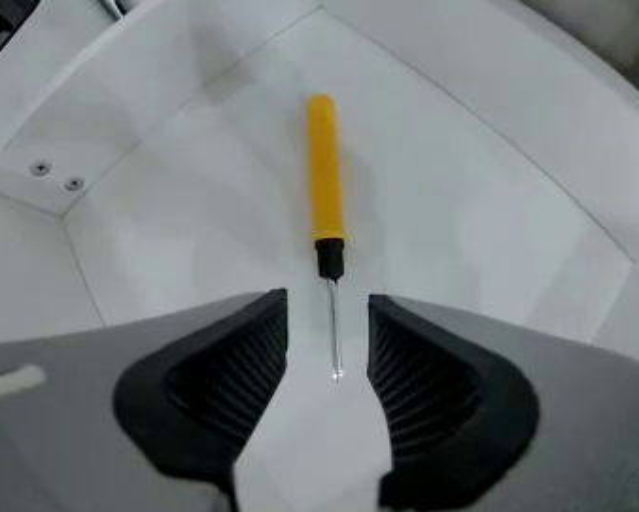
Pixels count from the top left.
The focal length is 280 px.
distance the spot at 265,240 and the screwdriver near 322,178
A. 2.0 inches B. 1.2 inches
A
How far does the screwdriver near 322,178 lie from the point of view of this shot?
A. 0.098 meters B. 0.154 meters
B
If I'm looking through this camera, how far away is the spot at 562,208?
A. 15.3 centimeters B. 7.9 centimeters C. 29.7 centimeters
A
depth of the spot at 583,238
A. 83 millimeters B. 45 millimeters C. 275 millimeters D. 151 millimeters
D
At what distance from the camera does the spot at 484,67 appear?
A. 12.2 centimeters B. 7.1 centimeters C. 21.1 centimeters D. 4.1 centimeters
A
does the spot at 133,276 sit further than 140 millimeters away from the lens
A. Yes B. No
A
